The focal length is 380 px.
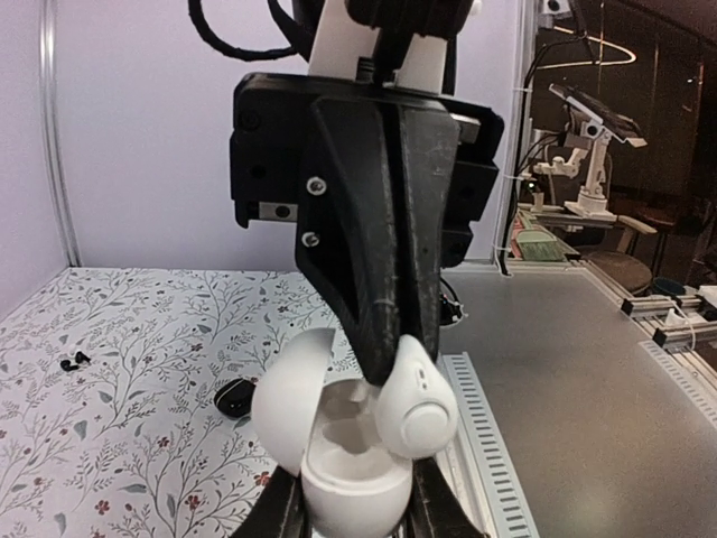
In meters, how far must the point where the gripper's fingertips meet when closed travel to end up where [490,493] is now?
0.303

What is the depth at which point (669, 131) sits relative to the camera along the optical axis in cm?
333.0

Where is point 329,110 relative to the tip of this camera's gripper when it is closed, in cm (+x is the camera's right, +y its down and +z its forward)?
(-0.8, -9.6, 0.9)

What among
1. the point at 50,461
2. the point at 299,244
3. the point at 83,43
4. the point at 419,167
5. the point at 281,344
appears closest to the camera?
the point at 419,167

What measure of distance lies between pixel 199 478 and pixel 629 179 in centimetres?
485.5

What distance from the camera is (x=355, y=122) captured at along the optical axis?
0.336 feet

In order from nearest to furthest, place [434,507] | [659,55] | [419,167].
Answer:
[434,507] → [419,167] → [659,55]

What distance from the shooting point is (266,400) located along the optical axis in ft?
0.242

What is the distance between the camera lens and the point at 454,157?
0.338 ft

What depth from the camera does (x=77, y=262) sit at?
794mm

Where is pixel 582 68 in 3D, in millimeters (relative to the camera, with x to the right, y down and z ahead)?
(2420, -2081, 3221)

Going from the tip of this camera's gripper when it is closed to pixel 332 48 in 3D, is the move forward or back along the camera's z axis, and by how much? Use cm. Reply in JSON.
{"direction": "forward", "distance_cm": 2.6}

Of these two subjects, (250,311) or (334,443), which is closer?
(334,443)

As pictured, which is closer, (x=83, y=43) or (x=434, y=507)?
(x=434, y=507)

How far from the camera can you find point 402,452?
6.9 cm

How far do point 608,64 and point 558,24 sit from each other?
3.862 m

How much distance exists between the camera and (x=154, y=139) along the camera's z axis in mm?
694

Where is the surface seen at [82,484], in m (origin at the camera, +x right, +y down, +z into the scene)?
(-0.280, 0.226, 0.277)

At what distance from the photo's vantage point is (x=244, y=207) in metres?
0.146

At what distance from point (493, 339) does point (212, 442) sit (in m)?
0.422

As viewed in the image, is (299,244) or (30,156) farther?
(30,156)

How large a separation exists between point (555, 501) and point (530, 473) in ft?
0.140

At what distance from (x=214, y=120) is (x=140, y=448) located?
1.960 feet

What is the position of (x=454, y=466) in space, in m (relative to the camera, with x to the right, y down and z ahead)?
(0.100, 0.205, 0.341)

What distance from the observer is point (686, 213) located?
11.673 ft

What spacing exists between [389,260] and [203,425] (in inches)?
15.46

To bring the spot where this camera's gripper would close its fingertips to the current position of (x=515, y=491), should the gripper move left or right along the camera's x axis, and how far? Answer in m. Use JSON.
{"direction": "right", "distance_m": 0.158}
